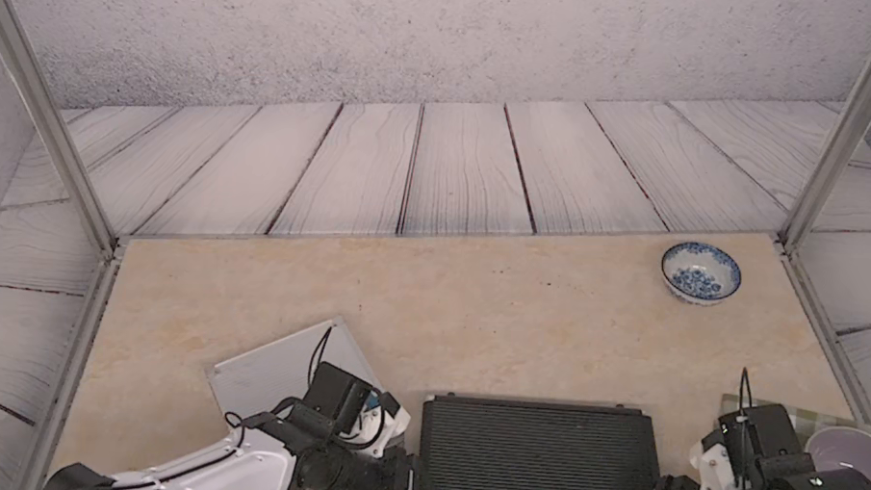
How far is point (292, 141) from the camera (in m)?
1.127
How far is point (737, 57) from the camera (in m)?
1.023
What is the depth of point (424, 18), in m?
0.982
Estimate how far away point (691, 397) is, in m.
1.030
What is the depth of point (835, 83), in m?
1.047
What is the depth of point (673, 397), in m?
1.031
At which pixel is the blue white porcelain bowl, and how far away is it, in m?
(704, 274), 1.157 m
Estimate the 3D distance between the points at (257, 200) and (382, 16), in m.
0.398
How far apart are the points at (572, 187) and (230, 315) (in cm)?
59.0
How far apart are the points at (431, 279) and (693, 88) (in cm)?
48.5
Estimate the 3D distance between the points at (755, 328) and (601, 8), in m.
0.534
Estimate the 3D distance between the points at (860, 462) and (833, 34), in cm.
57.2
